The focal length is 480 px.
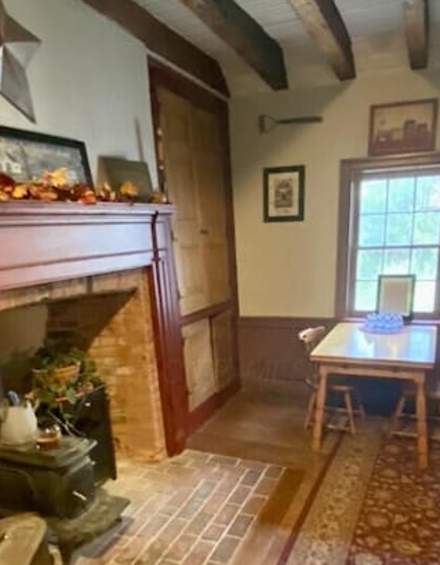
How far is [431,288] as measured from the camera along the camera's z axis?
13.0 feet

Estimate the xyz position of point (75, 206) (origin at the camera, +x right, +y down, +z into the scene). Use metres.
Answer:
(-0.67, -0.33, 2.34)

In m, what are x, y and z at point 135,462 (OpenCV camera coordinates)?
(-0.59, 1.28, 3.20)

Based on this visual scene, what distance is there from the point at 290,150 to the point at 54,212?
2.55 meters

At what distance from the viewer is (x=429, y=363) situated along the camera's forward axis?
2863 mm

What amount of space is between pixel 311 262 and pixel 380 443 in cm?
170

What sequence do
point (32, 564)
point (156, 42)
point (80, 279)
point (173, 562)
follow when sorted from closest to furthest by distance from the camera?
1. point (32, 564)
2. point (173, 562)
3. point (80, 279)
4. point (156, 42)

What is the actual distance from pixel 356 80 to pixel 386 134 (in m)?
0.47

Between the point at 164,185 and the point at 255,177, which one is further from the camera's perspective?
the point at 255,177

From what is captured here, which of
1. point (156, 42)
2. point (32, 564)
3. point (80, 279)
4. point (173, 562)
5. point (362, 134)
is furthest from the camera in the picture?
point (362, 134)

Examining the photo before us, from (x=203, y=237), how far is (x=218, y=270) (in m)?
0.38

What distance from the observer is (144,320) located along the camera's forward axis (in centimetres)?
309

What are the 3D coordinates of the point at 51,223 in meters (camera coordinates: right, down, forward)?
(-0.77, -0.24, 2.31)

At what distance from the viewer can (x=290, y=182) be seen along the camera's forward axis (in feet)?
14.2

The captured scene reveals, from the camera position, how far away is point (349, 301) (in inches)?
167

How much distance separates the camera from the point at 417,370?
2879 mm

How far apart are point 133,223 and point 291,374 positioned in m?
2.31

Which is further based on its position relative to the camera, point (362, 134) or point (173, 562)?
point (362, 134)

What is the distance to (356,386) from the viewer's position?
3.91 metres

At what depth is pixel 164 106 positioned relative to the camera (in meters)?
3.54

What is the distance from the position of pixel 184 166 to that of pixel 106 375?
164 centimetres

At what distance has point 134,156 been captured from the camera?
3163 millimetres

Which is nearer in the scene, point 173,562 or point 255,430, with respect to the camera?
point 173,562
